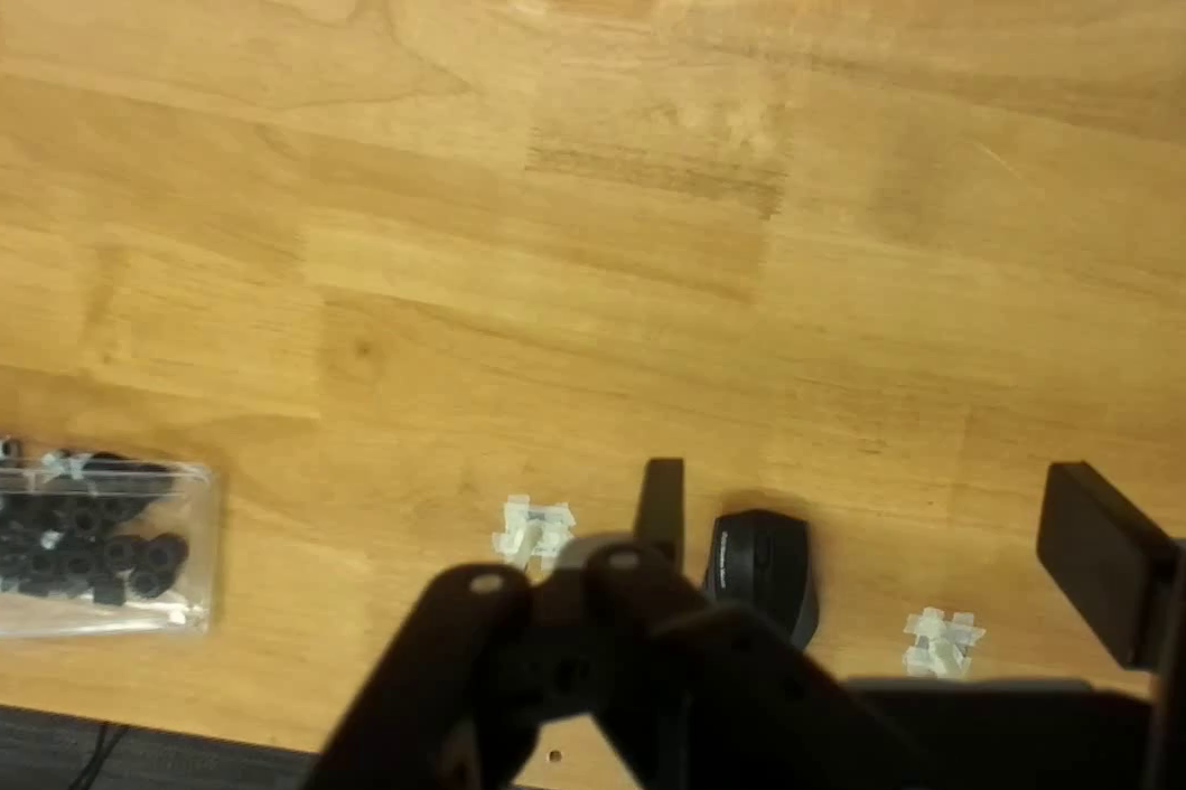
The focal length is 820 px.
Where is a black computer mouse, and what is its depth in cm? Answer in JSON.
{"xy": [762, 566], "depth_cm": 45.2}
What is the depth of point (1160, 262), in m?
0.44
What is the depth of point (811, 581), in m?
0.47
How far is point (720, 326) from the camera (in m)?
0.45
